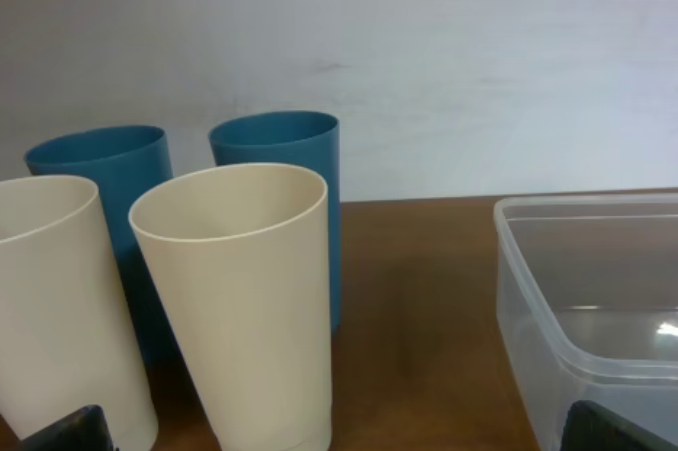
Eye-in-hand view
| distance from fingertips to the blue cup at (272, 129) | 29.0 cm. |
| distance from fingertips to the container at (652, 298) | 38.2 cm. |
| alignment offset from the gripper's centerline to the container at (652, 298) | 25.3 cm right and 12.2 cm down. |
